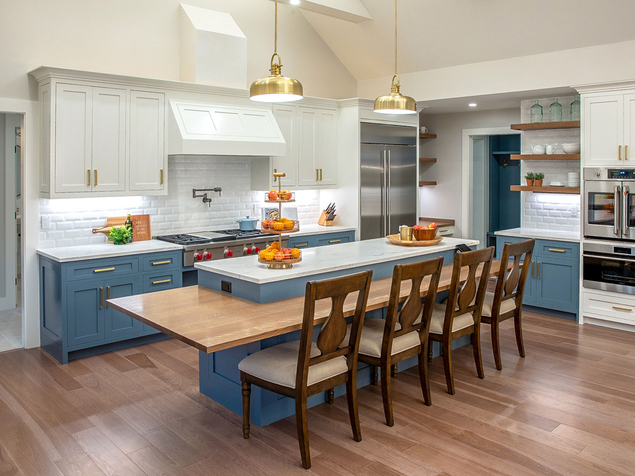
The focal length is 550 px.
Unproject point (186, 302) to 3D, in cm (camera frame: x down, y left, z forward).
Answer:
(42, 84, 360)

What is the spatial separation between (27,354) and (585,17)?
627cm

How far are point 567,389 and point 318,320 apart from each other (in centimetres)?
229

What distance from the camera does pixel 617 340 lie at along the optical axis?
5469mm

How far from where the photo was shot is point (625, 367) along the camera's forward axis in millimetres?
4701

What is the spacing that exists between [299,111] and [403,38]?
1602 mm

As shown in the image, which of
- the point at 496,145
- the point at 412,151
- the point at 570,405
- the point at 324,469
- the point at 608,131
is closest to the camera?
the point at 324,469

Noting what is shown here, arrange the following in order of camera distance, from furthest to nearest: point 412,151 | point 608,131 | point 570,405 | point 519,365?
point 412,151 → point 608,131 → point 519,365 → point 570,405

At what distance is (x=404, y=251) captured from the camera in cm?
475

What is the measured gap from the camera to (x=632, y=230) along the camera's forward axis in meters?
5.59

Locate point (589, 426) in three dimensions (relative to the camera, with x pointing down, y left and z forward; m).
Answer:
(1.23, -1.78, 3.57)

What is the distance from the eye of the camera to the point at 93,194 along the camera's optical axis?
5.28m

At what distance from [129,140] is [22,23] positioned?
1352mm

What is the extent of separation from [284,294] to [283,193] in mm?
692

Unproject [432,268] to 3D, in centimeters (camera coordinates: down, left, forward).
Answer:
(20, -75, 358)

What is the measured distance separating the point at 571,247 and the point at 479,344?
2.44 meters

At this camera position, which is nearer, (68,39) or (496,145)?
(68,39)

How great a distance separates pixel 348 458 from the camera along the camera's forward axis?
3174 millimetres

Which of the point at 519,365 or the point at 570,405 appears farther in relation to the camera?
the point at 519,365

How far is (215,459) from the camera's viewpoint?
3197 mm

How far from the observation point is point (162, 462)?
318cm

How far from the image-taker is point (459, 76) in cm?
693
